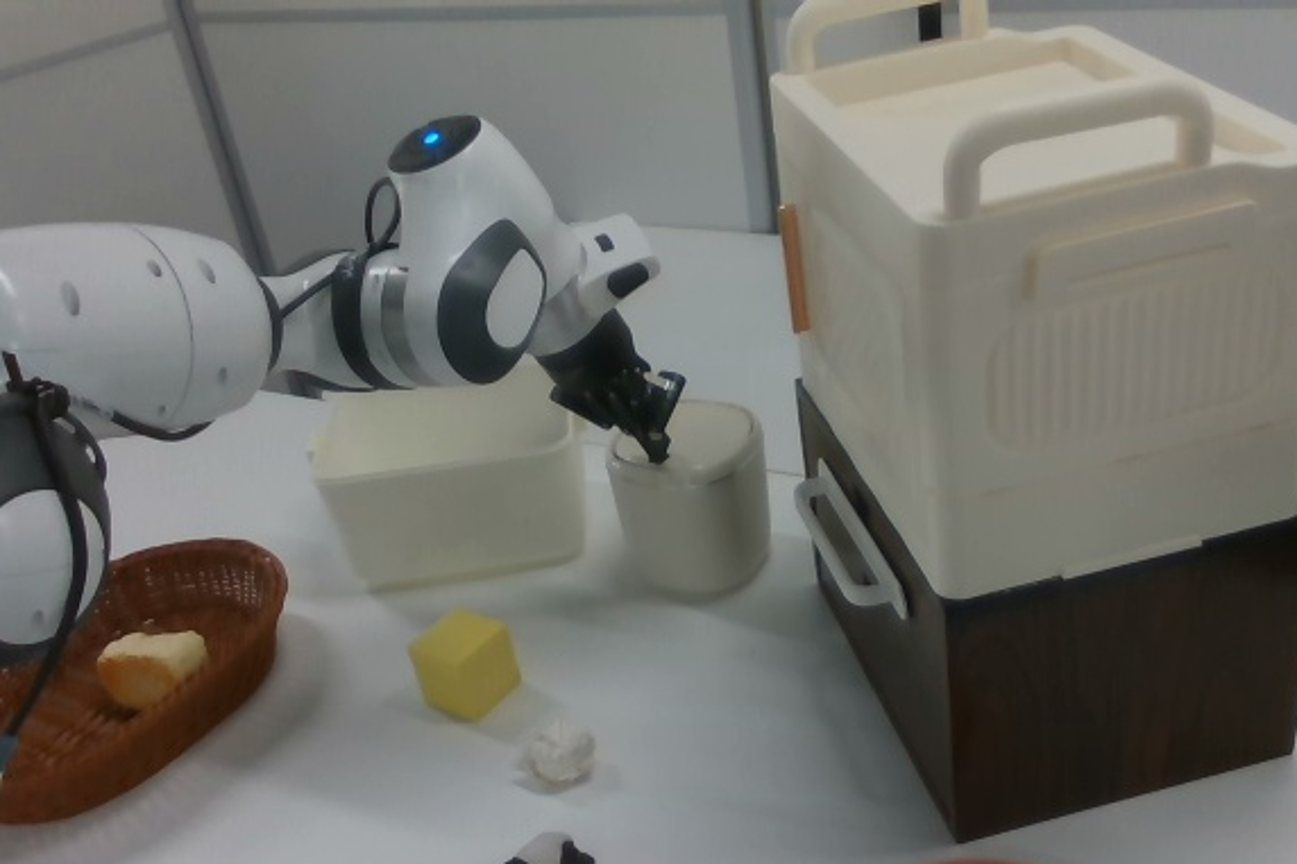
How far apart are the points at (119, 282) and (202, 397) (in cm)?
7.4
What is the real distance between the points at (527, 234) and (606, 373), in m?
0.148
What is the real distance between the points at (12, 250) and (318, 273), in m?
0.311
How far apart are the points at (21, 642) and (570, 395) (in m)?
0.608
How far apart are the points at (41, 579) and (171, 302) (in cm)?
17.0
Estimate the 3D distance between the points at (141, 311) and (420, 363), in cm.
25.6
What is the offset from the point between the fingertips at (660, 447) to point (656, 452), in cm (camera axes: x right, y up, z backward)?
-0.3, -0.5, 1.5
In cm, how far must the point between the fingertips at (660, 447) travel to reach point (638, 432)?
4.4
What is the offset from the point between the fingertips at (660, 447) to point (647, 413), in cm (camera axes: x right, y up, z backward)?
-0.9, 2.5, 4.4
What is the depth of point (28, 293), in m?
0.627
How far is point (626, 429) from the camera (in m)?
1.159
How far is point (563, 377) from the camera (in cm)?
106.5
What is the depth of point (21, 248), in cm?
63.9
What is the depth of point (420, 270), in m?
0.895
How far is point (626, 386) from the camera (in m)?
1.097
